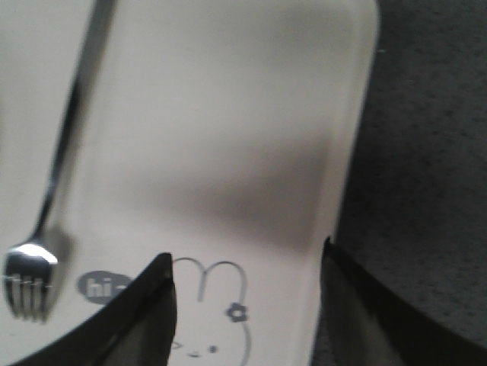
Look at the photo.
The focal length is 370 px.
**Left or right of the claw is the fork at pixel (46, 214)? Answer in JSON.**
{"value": "left"}

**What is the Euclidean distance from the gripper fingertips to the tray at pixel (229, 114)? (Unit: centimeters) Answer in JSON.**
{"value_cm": 10.3}

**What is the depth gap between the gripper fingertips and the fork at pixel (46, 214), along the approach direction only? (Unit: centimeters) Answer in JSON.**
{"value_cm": 7.8}

